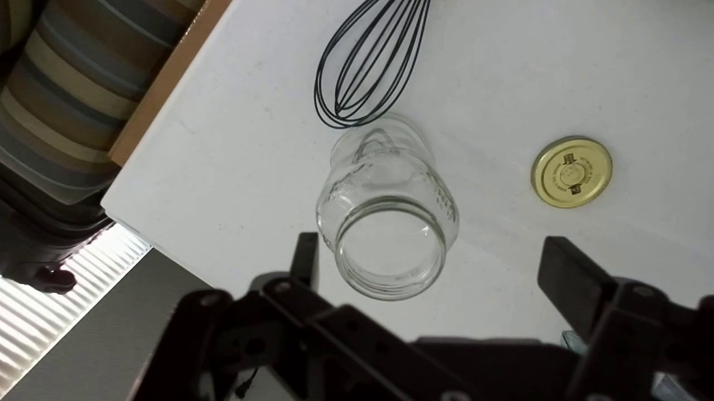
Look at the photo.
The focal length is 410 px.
The gold lid located at (572, 172) has a width of 68 millimeters.
The gold lid located at (572, 172) sits 357 millimeters from the camera.
